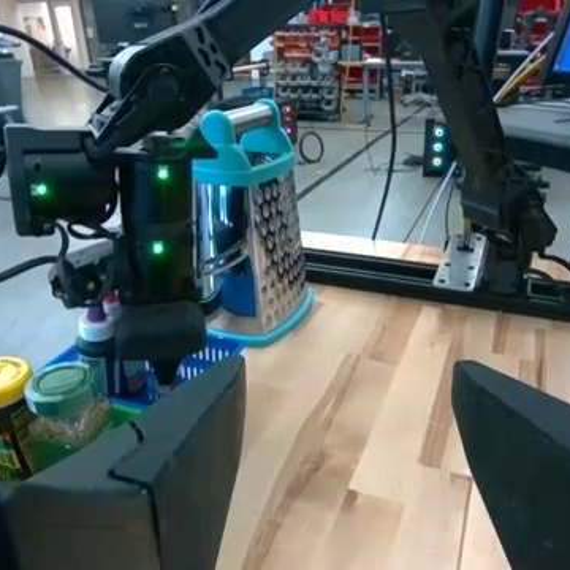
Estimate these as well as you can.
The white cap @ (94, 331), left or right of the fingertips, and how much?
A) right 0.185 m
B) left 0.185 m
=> B) left 0.185 m
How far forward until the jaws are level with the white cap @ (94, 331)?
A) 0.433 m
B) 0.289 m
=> B) 0.289 m
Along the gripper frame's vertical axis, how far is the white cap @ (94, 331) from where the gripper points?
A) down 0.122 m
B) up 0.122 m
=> A) down 0.122 m
